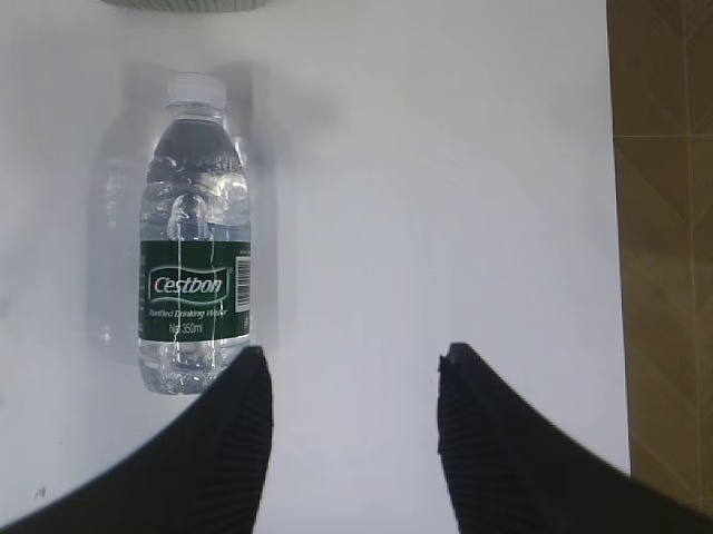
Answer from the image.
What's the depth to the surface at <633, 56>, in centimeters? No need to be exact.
118 centimeters

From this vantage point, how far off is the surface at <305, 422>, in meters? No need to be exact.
0.36 meters

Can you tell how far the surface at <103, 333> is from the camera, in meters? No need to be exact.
0.34 meters

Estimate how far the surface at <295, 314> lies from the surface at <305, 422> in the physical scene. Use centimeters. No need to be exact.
7 centimeters

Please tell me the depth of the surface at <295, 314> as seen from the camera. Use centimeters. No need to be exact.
36 centimeters

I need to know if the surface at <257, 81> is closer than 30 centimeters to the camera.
no

